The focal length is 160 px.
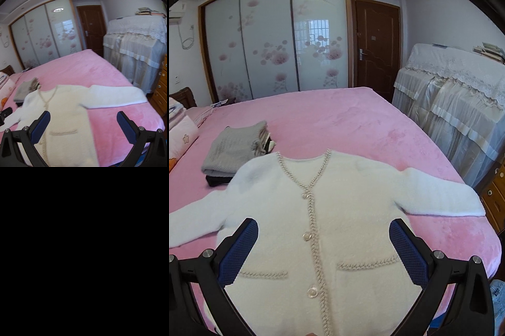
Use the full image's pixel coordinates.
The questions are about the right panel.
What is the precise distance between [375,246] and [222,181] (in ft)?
1.61

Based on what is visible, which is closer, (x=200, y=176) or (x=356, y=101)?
(x=200, y=176)

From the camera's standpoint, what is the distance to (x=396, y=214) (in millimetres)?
367

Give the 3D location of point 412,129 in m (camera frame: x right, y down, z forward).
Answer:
(0.423, -0.214, 0.791)

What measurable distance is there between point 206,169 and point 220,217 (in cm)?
21.7

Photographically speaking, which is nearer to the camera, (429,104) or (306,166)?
(306,166)

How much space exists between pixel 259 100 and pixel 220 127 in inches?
22.39

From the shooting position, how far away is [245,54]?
60.18 inches

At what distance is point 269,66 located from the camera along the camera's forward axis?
1.73m

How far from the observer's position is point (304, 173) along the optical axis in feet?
1.54

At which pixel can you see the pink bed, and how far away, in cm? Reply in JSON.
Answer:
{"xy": [348, 121], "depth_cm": 81.2}

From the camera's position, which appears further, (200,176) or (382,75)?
(382,75)

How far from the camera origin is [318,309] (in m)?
0.19

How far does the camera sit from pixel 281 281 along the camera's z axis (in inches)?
8.54

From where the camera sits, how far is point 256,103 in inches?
45.47

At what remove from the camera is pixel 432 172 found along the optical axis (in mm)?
515

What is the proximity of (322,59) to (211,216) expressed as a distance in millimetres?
2162

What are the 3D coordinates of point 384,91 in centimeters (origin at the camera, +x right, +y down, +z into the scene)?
(90.5, -141.9, 261.8)
